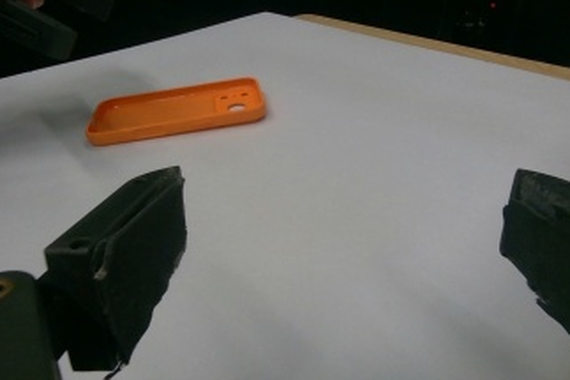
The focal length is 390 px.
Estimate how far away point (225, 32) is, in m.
0.576
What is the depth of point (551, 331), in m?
0.167
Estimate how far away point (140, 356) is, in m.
0.169
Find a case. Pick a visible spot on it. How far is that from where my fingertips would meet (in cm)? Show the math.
Where the fingertips would meet: pixel (334, 189), depth ≈ 11.2 cm
Case: pixel (177, 108), depth ≈ 36.5 cm
Ahead = object depth - fingertip depth = 36.5 - 11.2 = 25.3 cm
Right of the fingertips ≈ -13.0 cm
Down from the fingertips ≈ -6.2 cm
Distance = √(ahead² + right² + down²) = √(25.3² + (-13.0)² + (-6.2)²) = 29.1 cm
